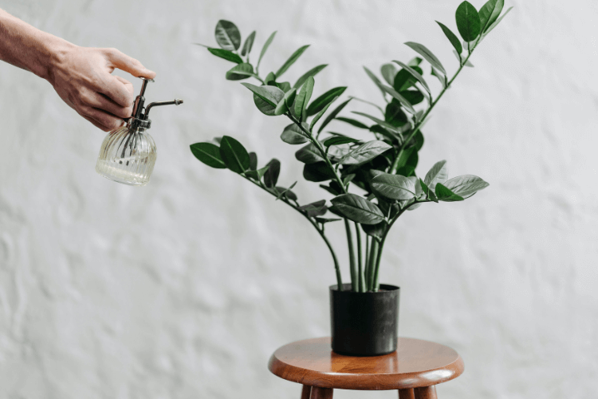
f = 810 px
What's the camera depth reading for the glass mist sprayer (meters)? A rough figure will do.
1.2 metres.
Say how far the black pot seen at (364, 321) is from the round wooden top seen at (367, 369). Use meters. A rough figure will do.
0.1 metres.
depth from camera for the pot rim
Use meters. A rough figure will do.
1.3 metres.
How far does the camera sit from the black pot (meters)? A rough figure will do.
1.3 metres.
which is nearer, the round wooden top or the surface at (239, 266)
The round wooden top.
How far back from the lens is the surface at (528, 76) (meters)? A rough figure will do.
1.8 metres.
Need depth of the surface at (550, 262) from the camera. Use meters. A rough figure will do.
1.7 metres.
